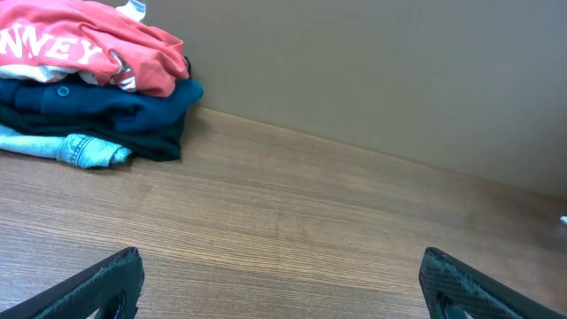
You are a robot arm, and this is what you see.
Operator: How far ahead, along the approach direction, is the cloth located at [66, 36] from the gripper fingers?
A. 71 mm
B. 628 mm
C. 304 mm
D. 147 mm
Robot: C
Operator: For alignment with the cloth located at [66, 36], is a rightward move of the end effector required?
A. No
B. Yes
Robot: A
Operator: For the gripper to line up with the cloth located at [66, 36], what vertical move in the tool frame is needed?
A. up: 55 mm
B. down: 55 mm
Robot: A
